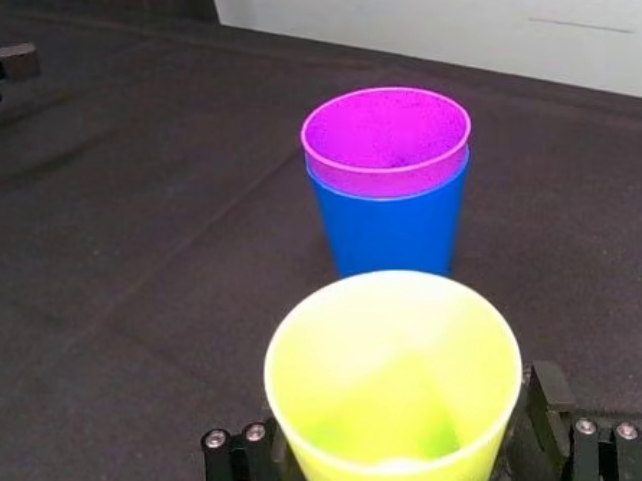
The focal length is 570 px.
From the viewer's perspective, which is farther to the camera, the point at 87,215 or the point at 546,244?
the point at 87,215

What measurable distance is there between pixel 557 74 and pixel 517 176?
0.419 metres

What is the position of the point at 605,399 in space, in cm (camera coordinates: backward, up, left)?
(-21.5, -6.3, -11.1)

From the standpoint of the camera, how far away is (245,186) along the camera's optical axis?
35.8 cm

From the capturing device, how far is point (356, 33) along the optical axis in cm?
82.5

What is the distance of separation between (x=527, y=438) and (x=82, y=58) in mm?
528

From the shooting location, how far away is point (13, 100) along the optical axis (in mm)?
496

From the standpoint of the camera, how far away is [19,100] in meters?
0.495

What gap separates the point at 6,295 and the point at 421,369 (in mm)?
230

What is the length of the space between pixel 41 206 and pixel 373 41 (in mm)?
579

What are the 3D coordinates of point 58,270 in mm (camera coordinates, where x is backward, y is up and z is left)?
(-316, -15, 138)

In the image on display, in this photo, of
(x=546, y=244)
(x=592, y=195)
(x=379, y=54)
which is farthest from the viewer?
(x=379, y=54)

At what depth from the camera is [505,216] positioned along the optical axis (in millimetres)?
306

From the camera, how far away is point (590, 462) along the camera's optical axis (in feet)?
0.462

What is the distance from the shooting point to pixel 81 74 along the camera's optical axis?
0.529 metres

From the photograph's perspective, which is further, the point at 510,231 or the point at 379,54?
the point at 379,54

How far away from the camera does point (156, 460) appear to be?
223mm
